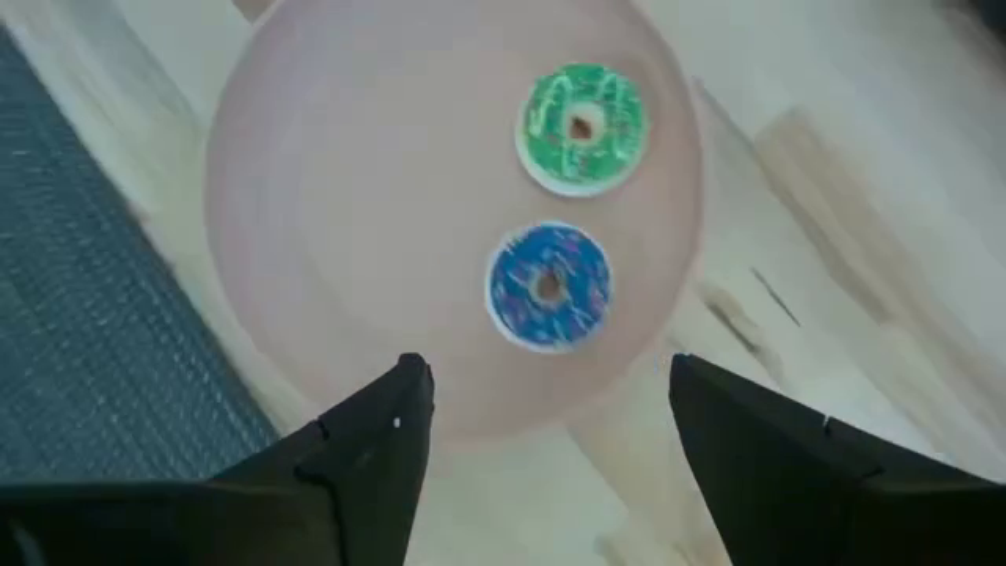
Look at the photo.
Estimate the width of the green donut: is it above 3.7 inches? Answer yes or no.
=> No.
The pink plate near column 371, row 189 stays put; if you carried the green donut there, would you move it right or left across the image?
=> Left.
